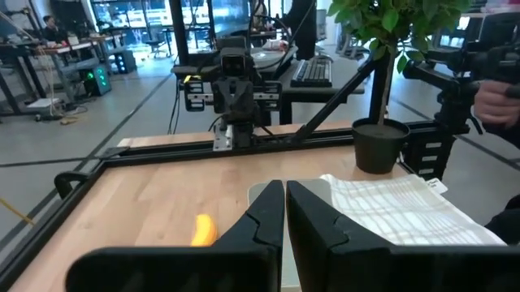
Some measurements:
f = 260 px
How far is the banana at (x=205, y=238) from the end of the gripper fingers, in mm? 340 millimeters
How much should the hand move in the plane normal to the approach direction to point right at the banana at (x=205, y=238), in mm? left by 100 millimeters / down by 217 millimeters
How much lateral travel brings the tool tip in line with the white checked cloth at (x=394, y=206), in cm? right by 22.6 centimeters
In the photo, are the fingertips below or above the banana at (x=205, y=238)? above
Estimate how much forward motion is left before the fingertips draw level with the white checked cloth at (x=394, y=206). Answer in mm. 311 millimeters
